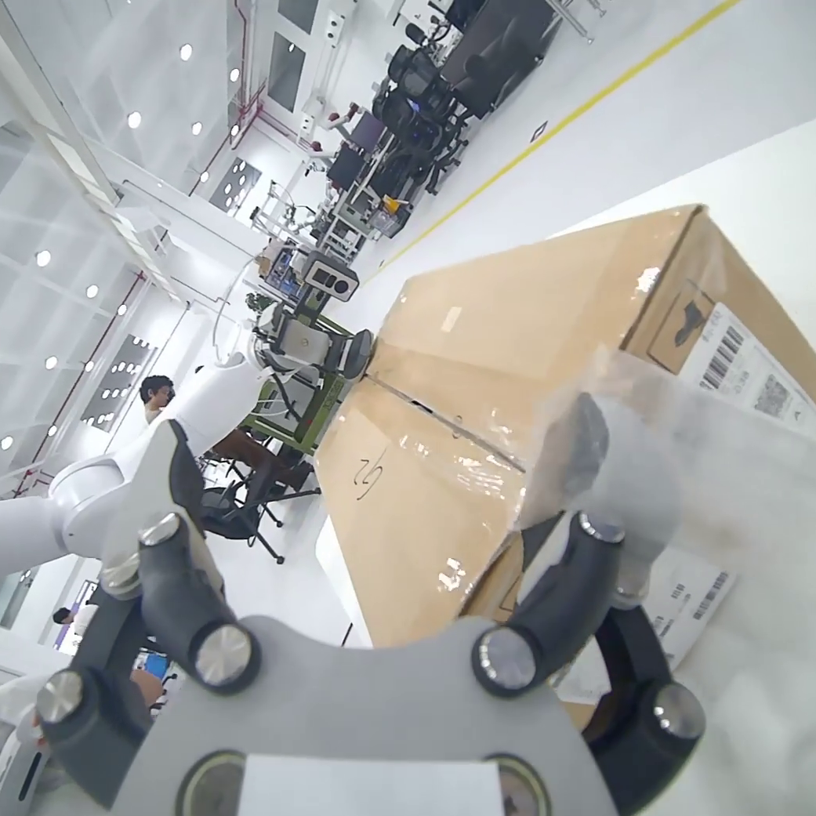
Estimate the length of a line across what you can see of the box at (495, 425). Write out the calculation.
Physical span ≈ 29.4 cm
Endpoints: (333, 522), (753, 273)
Span in the image = √((753 - 333)² + (522 - 273)²) = 488 px
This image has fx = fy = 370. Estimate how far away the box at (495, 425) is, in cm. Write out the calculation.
Distance = focal length × physical span / span in the image = 370 × 29.4 / 488 = 22.3 cm
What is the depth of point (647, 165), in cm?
141.4
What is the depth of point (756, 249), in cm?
25.8
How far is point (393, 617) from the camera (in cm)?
18.5
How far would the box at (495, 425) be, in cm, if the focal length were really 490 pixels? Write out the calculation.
Distance = focal length × physical span / span in the image = 490 × 29.4 / 488 = 29.5 cm
